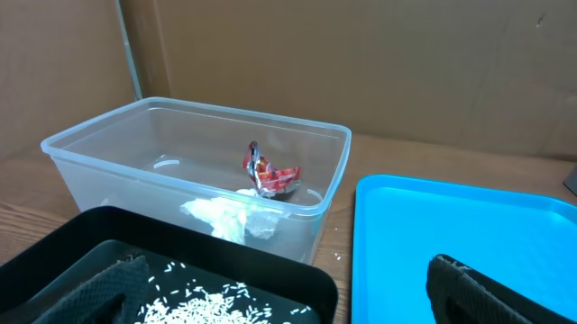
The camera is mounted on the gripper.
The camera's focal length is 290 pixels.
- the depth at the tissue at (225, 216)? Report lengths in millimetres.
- I'd estimate 272 mm.
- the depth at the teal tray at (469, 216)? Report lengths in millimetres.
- I'd estimate 386 mm.
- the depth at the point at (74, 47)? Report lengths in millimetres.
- I'd estimate 560 mm.
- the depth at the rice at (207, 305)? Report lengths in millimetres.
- I'd estimate 261 mm.
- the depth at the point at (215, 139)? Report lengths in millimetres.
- I'd estimate 443 mm.
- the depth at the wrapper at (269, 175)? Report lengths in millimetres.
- I'd estimate 335 mm.
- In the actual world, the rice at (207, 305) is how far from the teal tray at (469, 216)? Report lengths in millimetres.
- Roughly 341 mm in a straight line.
